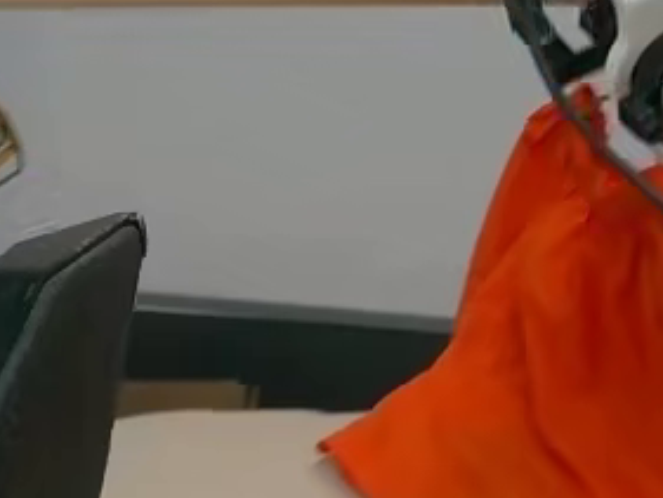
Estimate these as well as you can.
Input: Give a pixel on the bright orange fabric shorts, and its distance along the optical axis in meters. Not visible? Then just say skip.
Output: (x=572, y=400), 0.584 m
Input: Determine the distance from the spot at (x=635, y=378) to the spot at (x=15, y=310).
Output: Somewhere around 0.538 m.
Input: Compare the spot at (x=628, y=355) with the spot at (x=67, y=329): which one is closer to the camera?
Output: It looks like the spot at (x=67, y=329) is nearer.
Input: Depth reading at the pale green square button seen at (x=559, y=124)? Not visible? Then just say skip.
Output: skip
